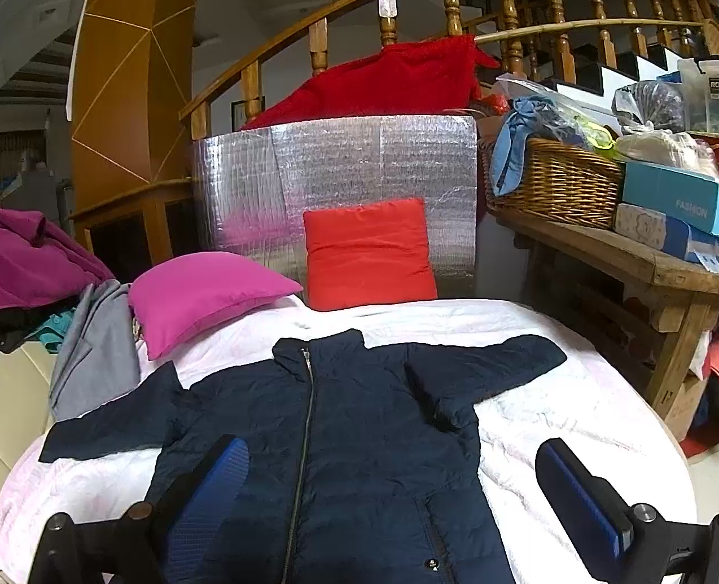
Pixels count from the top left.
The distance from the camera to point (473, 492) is 0.357 meters.
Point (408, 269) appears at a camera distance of 1.076 meters.
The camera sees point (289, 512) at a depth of 0.352 meters.
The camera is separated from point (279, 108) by 1.091 meters.
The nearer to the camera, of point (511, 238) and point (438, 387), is point (438, 387).
